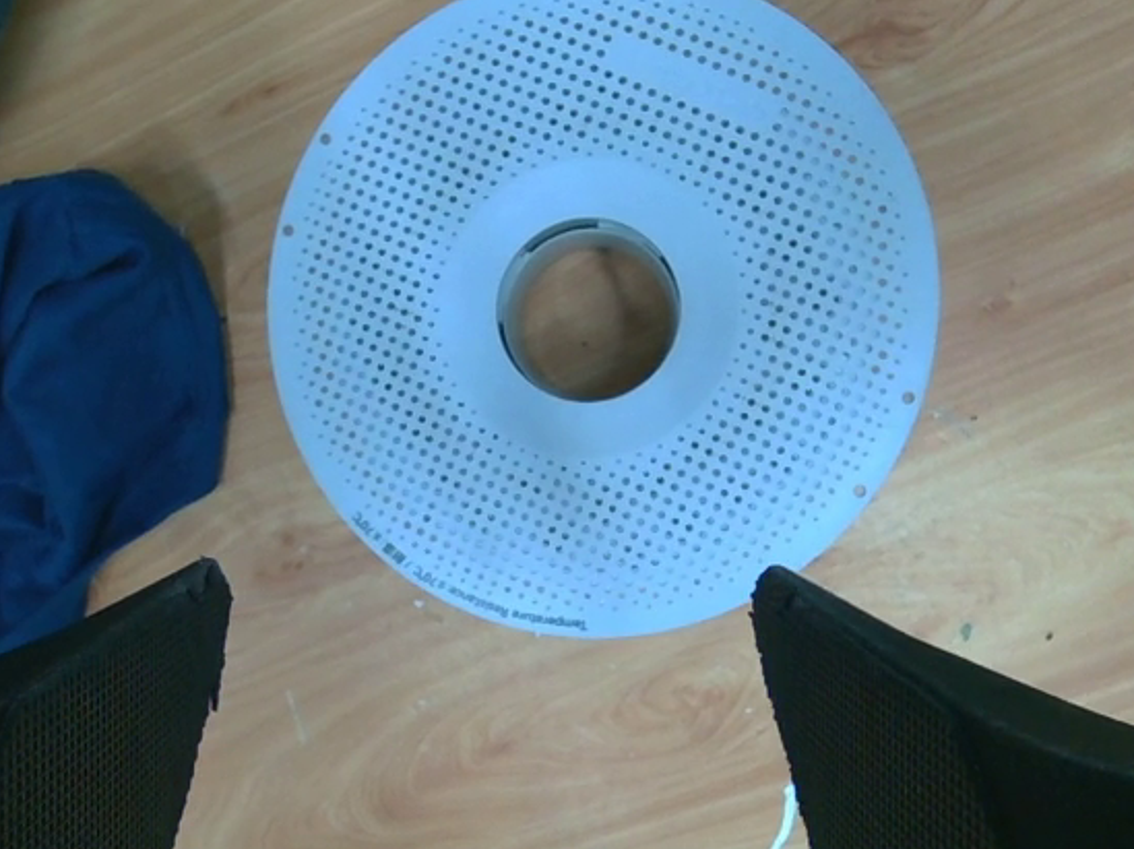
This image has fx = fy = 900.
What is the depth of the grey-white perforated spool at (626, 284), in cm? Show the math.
Physical span ≈ 19.9 cm
Edges: (315, 476), (890, 123)
Span in the image = √((890 - 315)² + (476 - 123)²) = 675 px
Distance = focal length × physical span / span in the image = 900 × 19.9 / 675 = 26.5 cm
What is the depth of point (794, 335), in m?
0.258
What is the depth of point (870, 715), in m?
0.102
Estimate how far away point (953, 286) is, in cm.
31.3
